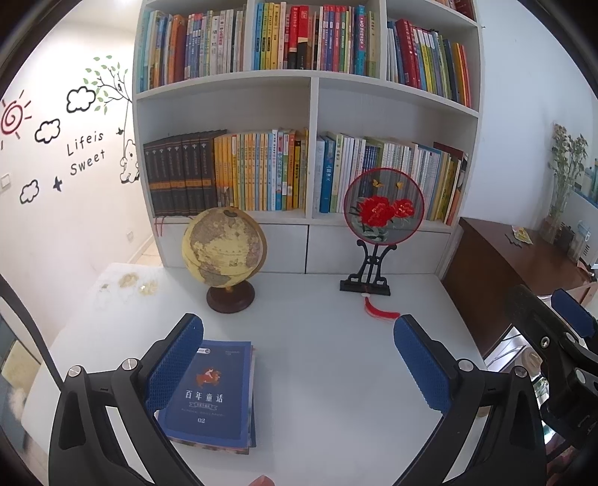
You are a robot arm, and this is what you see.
What's the depth to the point at <160, 211>?
Answer:
598 millimeters.
For the log: distance between the point at <160, 211> and the point at <327, 230>?
Answer:
502 millimeters.
Could you estimate how far the point at <194, 67> is from the camera?
Answer:
407 millimeters.
Estimate the camera's range to the point at <485, 319>.
Answer:
444 millimeters.
The point at <119, 176> — depth?
Answer:
1438 millimeters.
